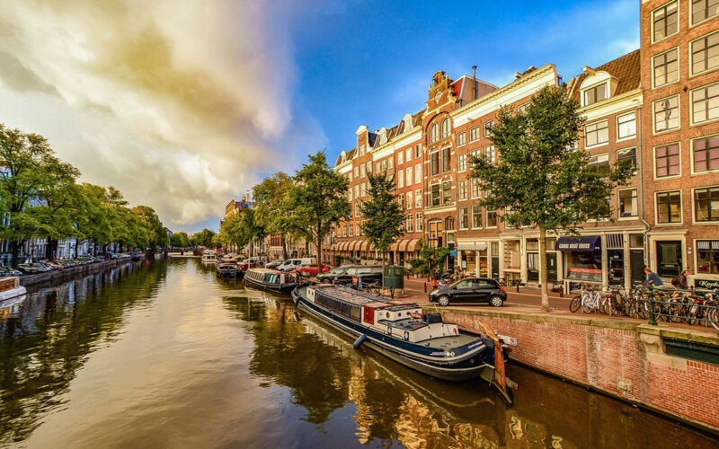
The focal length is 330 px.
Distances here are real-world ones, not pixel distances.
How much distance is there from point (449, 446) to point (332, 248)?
189 ft

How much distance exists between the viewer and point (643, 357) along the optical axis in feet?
38.2

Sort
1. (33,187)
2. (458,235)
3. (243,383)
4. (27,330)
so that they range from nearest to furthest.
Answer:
(243,383), (27,330), (458,235), (33,187)

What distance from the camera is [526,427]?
36.5 feet

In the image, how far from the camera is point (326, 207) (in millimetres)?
45750

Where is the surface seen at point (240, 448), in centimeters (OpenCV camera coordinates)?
(-361, 679, 998)

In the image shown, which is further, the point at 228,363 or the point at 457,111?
the point at 457,111

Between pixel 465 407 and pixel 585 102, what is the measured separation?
89.3ft

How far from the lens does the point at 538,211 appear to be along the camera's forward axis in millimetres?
17500

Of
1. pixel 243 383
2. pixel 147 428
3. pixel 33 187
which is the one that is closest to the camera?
pixel 147 428

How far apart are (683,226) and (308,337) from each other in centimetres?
2603

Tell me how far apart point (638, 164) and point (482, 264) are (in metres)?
16.3

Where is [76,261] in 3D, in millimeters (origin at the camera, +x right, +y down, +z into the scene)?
(-56924, 7511, 66312)

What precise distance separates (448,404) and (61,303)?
37836mm

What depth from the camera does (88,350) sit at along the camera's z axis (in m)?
18.5

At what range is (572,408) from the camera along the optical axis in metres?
12.1

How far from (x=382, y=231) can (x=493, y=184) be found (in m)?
13.0

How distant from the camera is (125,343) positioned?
19906 mm

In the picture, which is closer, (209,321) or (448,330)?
(448,330)

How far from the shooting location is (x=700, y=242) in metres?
21.1

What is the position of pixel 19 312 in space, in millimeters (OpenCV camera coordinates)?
(-28491, 7414, 27578)

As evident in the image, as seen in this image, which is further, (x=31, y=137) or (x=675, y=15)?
(x=31, y=137)

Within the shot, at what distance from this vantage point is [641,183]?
24.0 metres
